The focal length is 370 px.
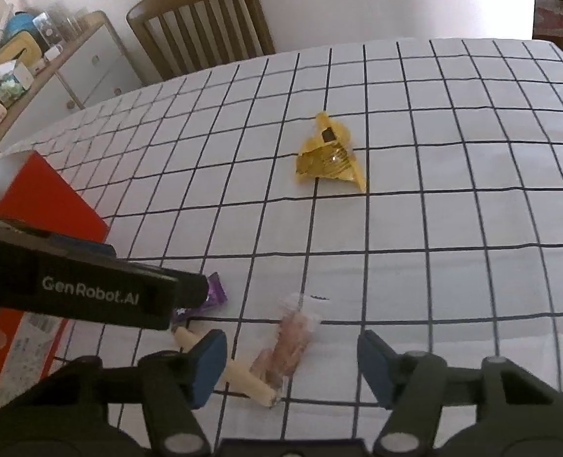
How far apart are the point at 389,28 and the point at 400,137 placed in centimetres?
82.9

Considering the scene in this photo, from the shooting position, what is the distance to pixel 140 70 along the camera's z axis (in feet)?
3.515

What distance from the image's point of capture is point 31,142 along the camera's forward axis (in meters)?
0.518

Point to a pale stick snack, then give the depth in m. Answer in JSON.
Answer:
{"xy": [247, 378], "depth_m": 0.186}

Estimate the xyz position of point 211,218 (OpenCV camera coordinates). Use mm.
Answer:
(-53, -8, 274)

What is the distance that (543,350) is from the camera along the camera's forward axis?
0.151 m

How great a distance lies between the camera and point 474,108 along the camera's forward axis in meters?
0.265

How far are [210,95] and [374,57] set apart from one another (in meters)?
0.183

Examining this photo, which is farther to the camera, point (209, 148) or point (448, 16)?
point (448, 16)

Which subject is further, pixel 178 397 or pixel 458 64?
pixel 458 64

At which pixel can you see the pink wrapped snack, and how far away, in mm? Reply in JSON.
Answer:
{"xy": [285, 344], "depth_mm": 189}

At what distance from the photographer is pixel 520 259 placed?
7.25 inches

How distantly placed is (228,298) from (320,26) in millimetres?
945

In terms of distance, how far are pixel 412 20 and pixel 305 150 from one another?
2.906 ft

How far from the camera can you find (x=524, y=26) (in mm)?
776

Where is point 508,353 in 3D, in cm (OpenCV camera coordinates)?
(11.9, 6.4, 15.8)

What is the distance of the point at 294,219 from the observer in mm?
250

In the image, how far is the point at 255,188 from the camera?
279mm

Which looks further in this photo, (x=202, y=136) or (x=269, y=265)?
(x=202, y=136)
